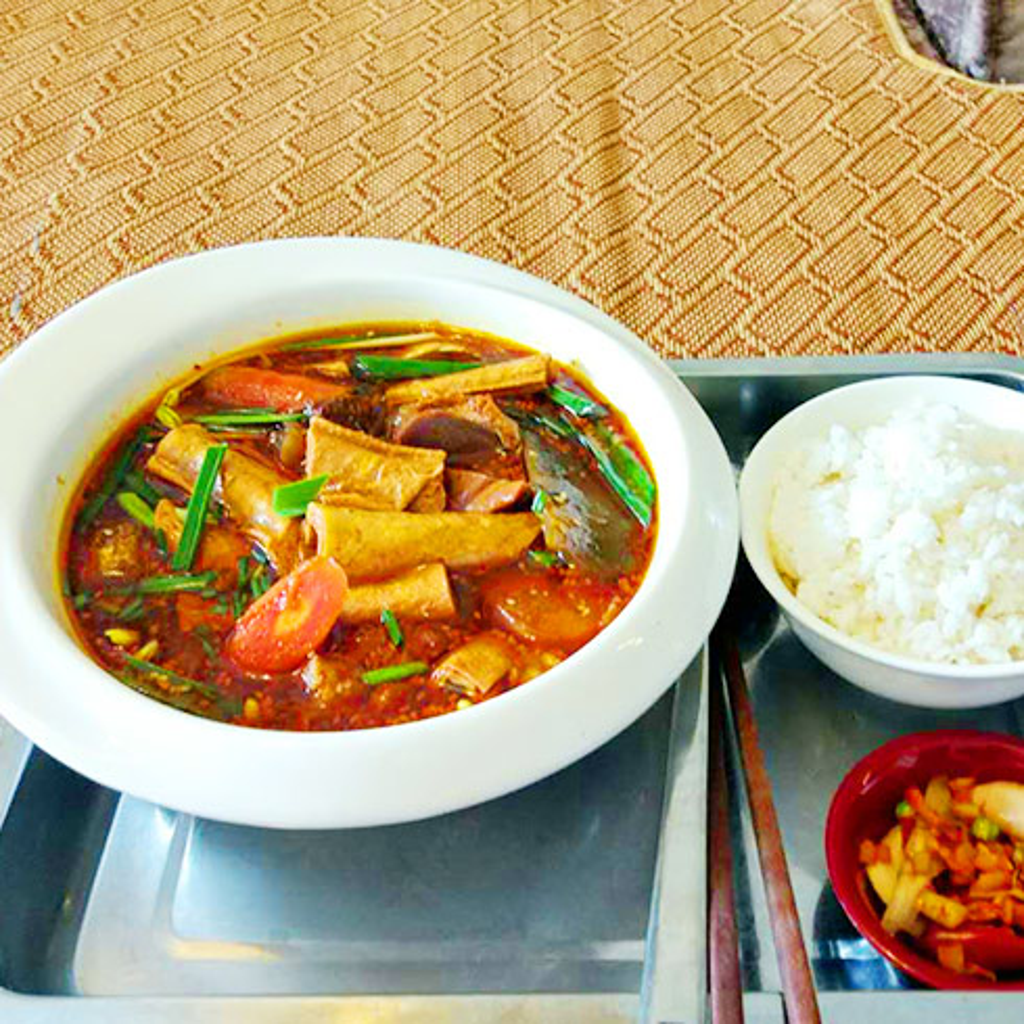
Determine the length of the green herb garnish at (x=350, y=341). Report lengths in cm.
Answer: Around 5.4 cm long.
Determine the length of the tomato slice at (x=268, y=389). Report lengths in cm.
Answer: Around 4.9 cm long.
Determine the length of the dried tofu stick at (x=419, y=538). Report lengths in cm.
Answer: Around 6.8 cm long.
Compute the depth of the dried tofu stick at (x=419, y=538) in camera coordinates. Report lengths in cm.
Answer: Somewhere near 57.5 cm.
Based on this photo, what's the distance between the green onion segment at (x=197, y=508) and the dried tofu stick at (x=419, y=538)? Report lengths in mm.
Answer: Around 73 mm.
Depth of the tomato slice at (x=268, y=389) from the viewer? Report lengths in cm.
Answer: It's about 63.1 cm away.
